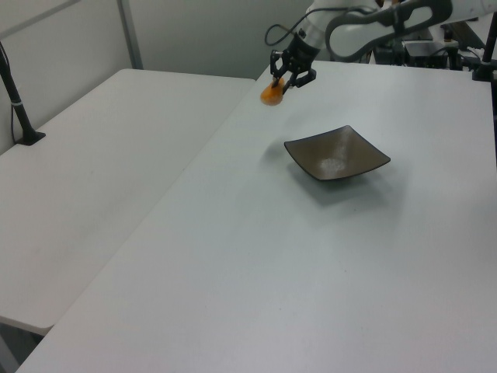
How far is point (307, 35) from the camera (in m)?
1.13
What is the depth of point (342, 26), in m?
1.00
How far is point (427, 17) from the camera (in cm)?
92.8
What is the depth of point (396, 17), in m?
0.95
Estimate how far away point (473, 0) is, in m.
0.91
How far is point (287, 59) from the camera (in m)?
1.22
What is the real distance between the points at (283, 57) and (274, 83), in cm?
8.4
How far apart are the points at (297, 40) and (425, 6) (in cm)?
33.1
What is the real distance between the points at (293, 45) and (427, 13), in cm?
34.6
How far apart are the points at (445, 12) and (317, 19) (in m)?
0.29
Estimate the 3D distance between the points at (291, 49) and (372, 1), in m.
0.22
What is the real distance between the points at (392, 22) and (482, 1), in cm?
16.5
